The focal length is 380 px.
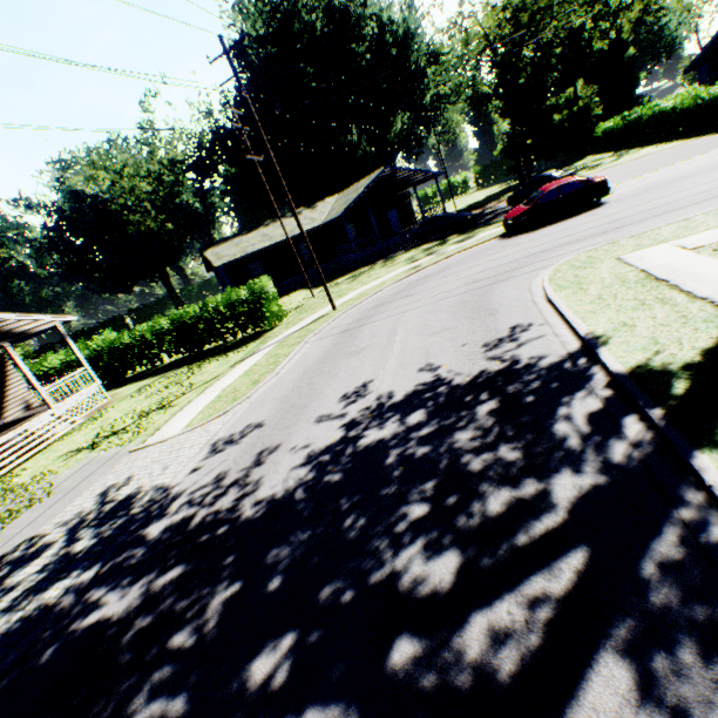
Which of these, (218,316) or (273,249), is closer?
(218,316)

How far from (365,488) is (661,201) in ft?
55.1

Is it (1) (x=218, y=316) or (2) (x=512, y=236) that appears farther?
(1) (x=218, y=316)

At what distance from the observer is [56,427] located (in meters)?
17.8

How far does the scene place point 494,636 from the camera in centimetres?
335

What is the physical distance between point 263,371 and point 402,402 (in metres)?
7.31

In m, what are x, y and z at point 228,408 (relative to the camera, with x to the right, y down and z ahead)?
(-3.93, 1.50, 11.36)

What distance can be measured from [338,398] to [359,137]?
4518 centimetres

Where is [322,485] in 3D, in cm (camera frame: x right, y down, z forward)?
(-61, 212, 632)

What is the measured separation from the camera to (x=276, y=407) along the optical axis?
1021cm

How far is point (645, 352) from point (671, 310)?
64.7 inches

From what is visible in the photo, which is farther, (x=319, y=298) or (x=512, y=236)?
(x=319, y=298)

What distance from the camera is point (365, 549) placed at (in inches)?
187

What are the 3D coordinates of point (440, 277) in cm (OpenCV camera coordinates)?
(372, -370, 1699)

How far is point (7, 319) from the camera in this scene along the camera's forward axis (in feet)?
55.8

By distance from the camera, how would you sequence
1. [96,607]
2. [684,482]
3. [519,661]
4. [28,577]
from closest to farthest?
1. [519,661]
2. [684,482]
3. [96,607]
4. [28,577]

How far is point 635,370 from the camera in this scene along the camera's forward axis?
5.76m

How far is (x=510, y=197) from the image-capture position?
93.8 feet

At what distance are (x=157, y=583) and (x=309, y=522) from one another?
2441 mm

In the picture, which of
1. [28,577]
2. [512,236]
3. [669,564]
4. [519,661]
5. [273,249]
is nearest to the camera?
[519,661]

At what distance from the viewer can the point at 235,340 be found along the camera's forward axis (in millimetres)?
22315

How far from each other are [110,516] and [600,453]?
30.3 ft

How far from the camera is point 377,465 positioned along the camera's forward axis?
6.24 metres
